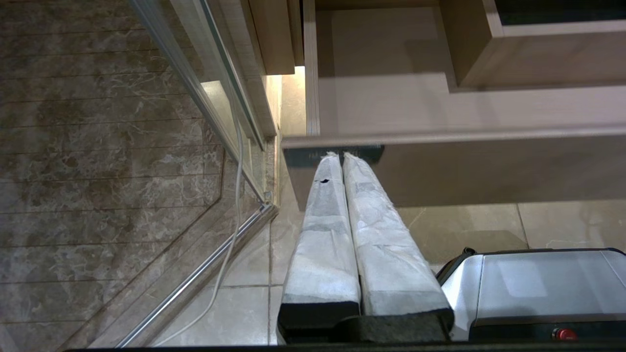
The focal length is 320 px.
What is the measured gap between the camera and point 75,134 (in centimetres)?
80.9

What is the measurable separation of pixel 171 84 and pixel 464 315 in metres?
0.848

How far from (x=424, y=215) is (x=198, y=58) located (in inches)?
23.25

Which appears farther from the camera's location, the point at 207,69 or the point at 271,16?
the point at 271,16

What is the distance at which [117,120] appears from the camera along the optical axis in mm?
819

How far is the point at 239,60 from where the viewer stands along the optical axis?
1.712ft

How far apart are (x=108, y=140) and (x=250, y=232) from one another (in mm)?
444

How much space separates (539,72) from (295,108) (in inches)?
21.03

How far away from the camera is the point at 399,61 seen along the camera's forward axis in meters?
0.573

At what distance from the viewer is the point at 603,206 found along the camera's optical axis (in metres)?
0.728

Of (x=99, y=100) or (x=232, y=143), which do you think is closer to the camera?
(x=232, y=143)

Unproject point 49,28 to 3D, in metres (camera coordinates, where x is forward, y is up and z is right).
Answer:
(0.932, 0.467, -0.757)

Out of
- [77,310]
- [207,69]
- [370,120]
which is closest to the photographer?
[207,69]

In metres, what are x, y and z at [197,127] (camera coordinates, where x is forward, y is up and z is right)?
(0.808, 0.148, -0.283)

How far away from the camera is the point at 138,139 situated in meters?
0.799

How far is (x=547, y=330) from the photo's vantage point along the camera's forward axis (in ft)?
1.435

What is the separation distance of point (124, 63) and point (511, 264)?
1.021 meters

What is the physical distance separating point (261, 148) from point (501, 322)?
565 mm

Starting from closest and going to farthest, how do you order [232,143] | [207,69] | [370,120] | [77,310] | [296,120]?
[207,69]
[232,143]
[370,120]
[77,310]
[296,120]

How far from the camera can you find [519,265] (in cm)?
46.6

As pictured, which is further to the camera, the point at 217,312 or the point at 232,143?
the point at 217,312

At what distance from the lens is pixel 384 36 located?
59.0 centimetres

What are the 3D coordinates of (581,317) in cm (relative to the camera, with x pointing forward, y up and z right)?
(44.1, -18.3, 38.4)
